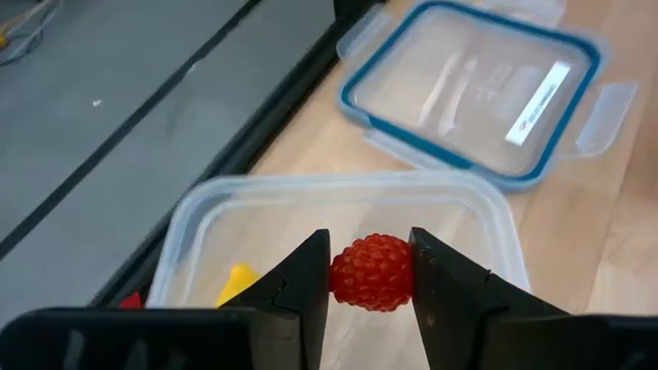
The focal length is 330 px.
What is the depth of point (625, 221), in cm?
21.2
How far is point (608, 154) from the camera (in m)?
0.235
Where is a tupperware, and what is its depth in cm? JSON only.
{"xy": [245, 217], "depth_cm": 24.2}
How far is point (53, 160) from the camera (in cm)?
136.0
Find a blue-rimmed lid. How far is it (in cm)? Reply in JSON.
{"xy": [469, 86], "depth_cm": 27.2}
